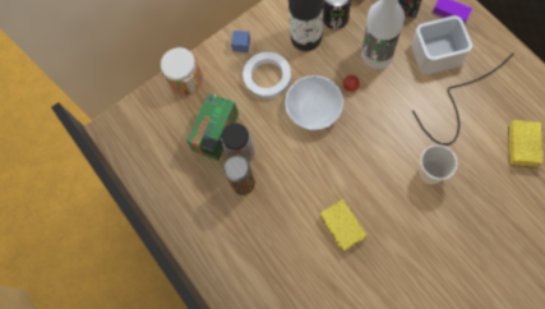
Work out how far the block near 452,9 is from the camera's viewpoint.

Approximately 143 centimetres.

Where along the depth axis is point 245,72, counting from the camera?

Approximately 141 centimetres.

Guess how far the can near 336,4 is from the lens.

Approximately 134 centimetres.

